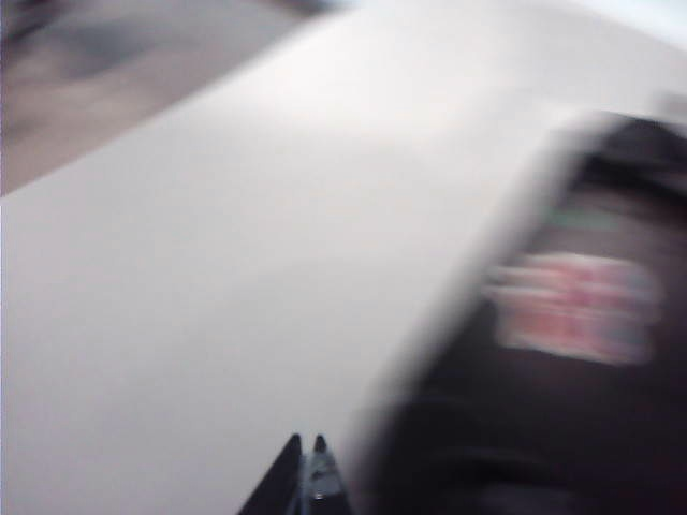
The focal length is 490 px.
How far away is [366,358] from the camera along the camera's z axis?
15.8cm

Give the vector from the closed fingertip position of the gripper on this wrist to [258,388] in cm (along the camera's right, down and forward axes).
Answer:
(-1.9, 0.1, 5.2)

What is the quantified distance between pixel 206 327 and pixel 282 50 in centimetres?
16.3

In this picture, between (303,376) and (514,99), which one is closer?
(303,376)

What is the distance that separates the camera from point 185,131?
0.674ft

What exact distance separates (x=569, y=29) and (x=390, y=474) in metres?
0.309

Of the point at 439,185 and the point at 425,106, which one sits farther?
the point at 425,106

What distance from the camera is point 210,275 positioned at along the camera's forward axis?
166 mm

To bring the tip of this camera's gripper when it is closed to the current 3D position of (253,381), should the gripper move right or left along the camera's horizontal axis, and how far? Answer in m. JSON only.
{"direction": "left", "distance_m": 0.021}

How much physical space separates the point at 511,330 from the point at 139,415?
0.399 feet

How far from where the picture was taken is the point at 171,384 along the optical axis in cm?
14.3

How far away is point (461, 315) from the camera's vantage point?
0.572 ft

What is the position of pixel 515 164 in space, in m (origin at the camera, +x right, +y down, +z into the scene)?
(0.077, -0.044, 0.229)

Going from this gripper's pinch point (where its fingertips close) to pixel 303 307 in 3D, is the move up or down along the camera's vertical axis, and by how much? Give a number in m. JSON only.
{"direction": "up", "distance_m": 0.021}

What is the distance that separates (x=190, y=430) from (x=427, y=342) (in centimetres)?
7.9

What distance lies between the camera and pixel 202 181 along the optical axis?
0.625 feet

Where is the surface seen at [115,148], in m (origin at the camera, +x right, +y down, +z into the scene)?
(-0.094, -0.043, 0.193)

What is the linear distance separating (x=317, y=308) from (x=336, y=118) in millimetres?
103

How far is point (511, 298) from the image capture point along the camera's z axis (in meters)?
0.179

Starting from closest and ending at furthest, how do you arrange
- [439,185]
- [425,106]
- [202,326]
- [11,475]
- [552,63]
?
[11,475], [202,326], [439,185], [425,106], [552,63]

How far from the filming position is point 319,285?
0.563 ft

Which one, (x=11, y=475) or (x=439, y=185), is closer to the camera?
(x=11, y=475)

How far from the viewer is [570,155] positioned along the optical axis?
24.1 cm

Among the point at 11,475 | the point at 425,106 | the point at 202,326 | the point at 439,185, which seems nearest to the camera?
the point at 11,475

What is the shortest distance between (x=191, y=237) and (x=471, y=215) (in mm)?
113

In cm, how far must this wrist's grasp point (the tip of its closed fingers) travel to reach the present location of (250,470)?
4.7

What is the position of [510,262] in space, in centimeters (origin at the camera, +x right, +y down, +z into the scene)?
(6.2, 0.1, 19.1)
